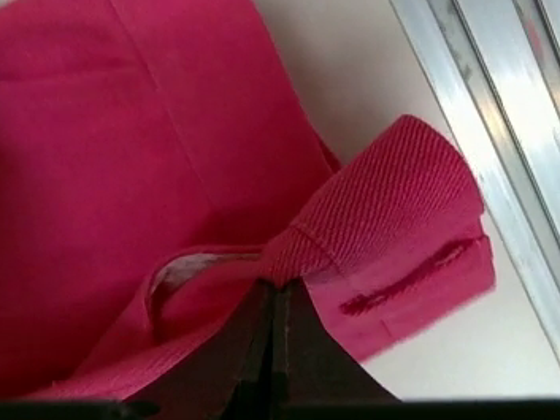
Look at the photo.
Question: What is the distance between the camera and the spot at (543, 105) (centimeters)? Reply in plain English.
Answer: Close to 26.0 cm.

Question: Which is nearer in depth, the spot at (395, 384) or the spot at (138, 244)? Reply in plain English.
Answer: Closer: the spot at (138, 244)

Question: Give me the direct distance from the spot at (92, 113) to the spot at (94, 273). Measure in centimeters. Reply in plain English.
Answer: ~6.0 cm

